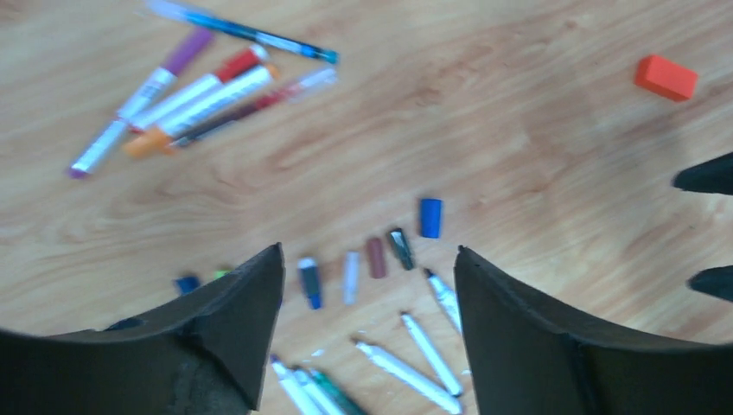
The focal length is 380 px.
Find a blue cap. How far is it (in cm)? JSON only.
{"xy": [431, 205], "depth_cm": 29.4}
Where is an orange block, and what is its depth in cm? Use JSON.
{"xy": [665, 77], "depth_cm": 32.9}
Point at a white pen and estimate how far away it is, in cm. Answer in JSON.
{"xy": [446, 376], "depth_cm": 30.3}
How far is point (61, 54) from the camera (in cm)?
26.4
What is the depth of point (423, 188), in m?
0.307
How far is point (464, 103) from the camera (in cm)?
31.3
